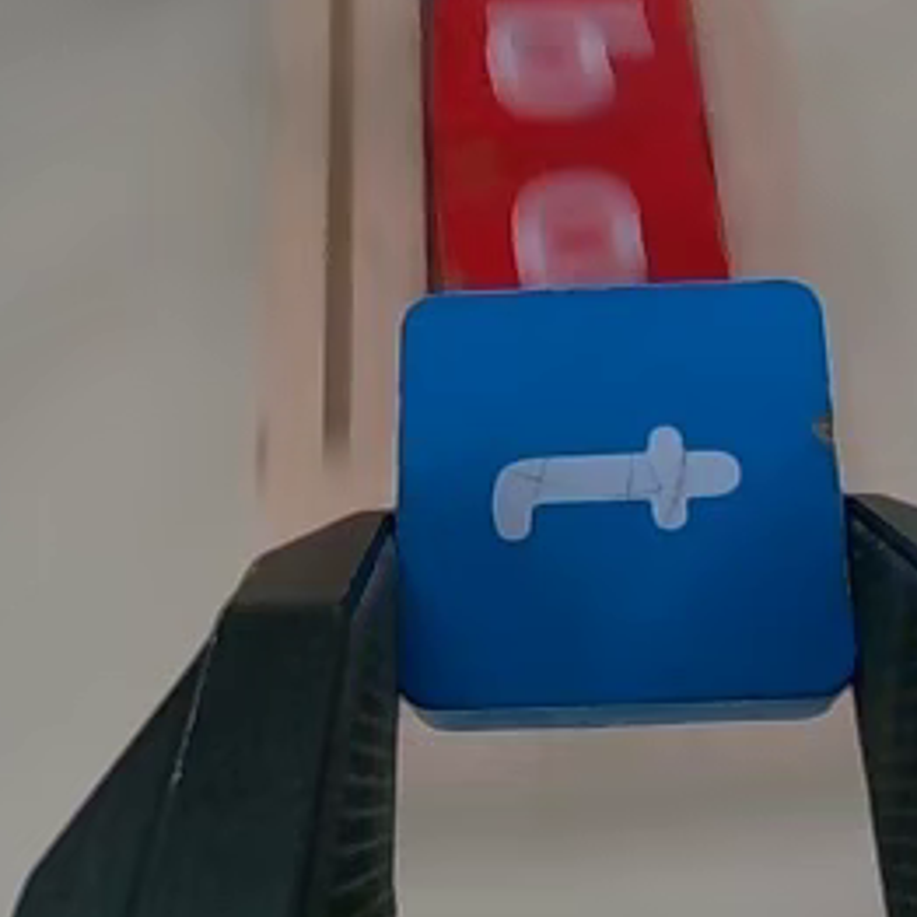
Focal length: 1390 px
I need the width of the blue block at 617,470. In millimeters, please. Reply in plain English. A gripper closing on the blue block at 617,470 needs an opening of about 31 mm.
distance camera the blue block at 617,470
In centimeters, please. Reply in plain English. Along the camera's viewing axis, the blue block at 617,470 is 9.6 cm out.
